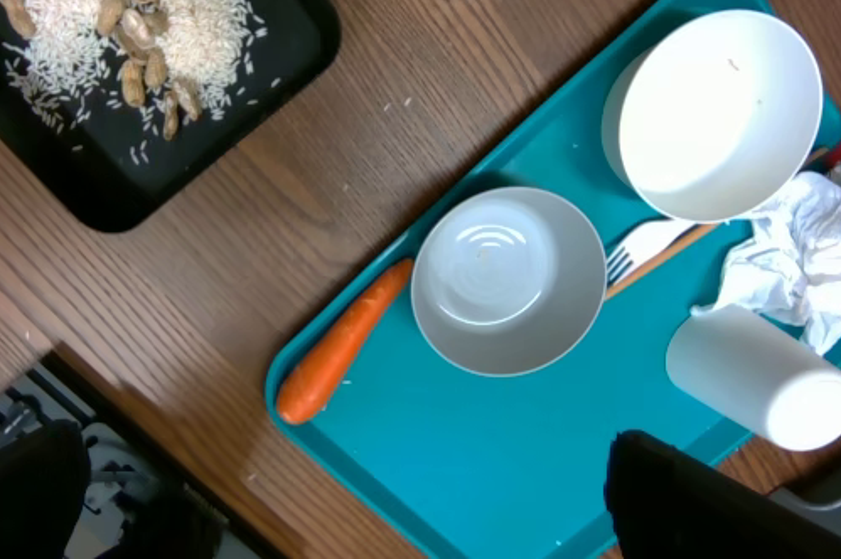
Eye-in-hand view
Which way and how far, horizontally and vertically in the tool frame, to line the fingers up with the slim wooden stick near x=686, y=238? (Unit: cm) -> 23.2 right and 8.0 down
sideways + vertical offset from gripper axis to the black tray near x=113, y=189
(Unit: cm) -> 14.8 left and 4.1 down
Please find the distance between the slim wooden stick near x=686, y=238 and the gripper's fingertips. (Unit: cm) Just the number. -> 36.6
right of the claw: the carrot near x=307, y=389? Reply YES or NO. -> NO.
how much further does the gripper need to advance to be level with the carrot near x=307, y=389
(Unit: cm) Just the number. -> 21.4
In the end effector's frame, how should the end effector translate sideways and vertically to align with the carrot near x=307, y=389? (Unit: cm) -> 2.7 left and 16.4 down
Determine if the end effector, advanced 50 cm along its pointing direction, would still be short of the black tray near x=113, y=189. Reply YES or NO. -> NO.
